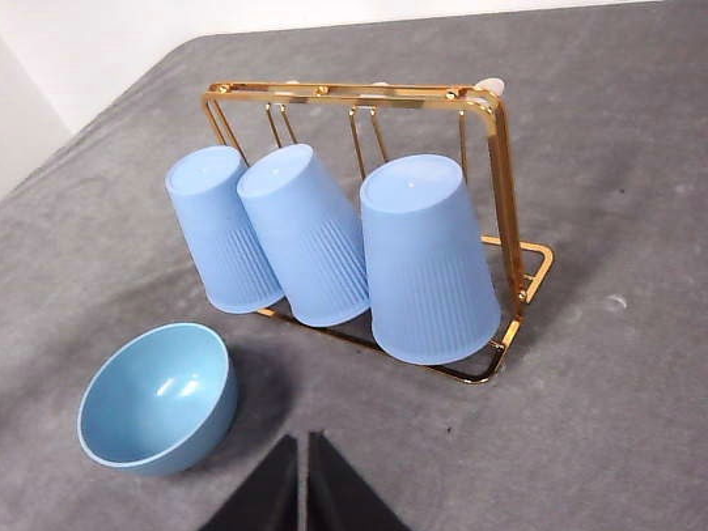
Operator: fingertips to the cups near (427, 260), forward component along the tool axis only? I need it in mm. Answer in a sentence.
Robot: The cups near (427, 260) lies ahead of the gripper tips, along the gripper axis, by 203 mm.
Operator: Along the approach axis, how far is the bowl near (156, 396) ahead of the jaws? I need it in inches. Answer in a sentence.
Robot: Counting only the direction the gripper points, the bowl near (156, 396) is ahead of the jaw tips by 12.2 in.
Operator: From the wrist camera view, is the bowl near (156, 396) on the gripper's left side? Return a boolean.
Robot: True
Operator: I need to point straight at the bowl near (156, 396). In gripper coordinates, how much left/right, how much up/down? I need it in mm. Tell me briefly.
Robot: Shift 115 mm left and 162 mm down.
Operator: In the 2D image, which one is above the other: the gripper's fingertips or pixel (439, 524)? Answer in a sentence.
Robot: The gripper's fingertips appear above pixel (439, 524) in the 2D image.
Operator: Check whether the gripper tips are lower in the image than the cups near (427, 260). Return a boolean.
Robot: True.
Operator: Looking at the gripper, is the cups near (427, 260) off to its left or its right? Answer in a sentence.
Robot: Aligning the TCP with the cups near (427, 260) requires a shift to the right.
